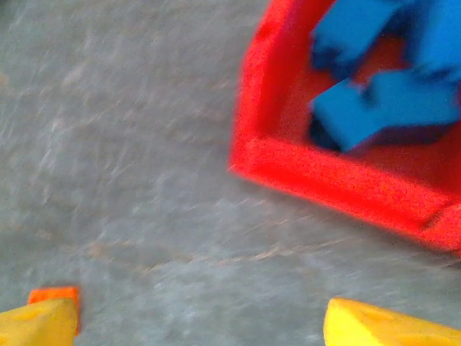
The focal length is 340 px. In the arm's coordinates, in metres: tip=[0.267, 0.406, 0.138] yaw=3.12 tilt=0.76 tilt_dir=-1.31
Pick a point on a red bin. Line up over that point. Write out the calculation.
Red bin: pixel (336, 176)
Where the gripper would land: (251, 297)
Offset right in the image ≈ 0.050 m
Offset up in the image ≈ 0.059 m
Image right, in the arm's axes = (cos(yaw), sin(yaw)) = (cos(3.12), sin(3.12)) = (-1.000, 0.022)
Image up, in the arm's axes = (-sin(yaw), cos(yaw)) = (-0.022, -1.000)
Move = offset right · image right + offset up · image up = 0.050 · (-1.000, 0.022) + 0.059 · (-0.022, -1.000) = (-0.051, -0.058) m
New position = tip + move = (0.267, 0.406) + (-0.051, -0.058) = (0.216, 0.348) m
Length of the move = √((-0.051)² + (-0.058)²) = 0.077 m
Lined up before moving (within 0.02 m)? 0.077 ≥ 0.02, so no
